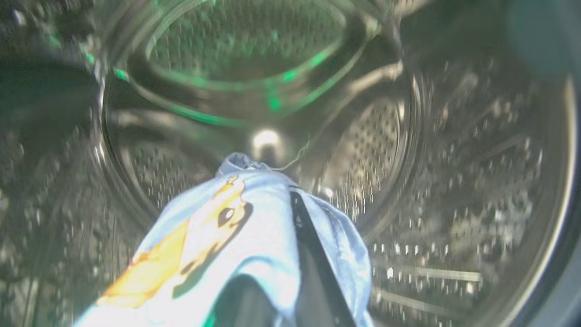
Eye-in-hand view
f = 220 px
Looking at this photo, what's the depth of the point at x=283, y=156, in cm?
about 35.5 cm

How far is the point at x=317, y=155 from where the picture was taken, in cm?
about 35.5 cm

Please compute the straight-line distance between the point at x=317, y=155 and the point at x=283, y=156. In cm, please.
about 5.3 cm

